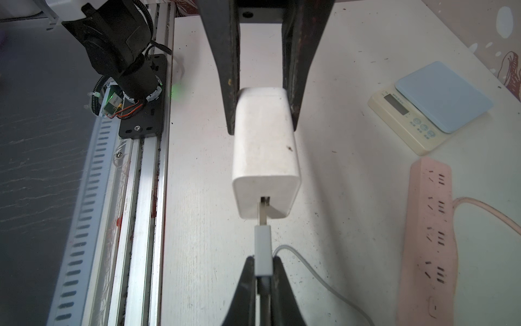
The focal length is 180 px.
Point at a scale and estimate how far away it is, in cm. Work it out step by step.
Pixel: (431, 102)
Opposite edges: (409, 74), (452, 134)
Size in the image = sqrt((452 - 409)**2 + (134 - 74)**2) = 74 px
Real size ~ 12.8 cm
Distance = focal length * real size / size in the image = 180 * 12.8 / 74 = 31.1 cm
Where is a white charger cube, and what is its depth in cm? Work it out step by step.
Pixel: (266, 169)
Opposite edges: (233, 153), (296, 153)
Size in the image = 296 - 233 = 63 px
Real size ~ 2.9 cm
Distance = focal length * real size / size in the image = 180 * 2.9 / 63 = 8.3 cm
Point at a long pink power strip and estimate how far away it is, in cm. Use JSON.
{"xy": [429, 262], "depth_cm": 22.7}
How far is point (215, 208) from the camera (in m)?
0.28
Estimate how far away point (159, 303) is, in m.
0.23
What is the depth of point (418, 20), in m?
0.49
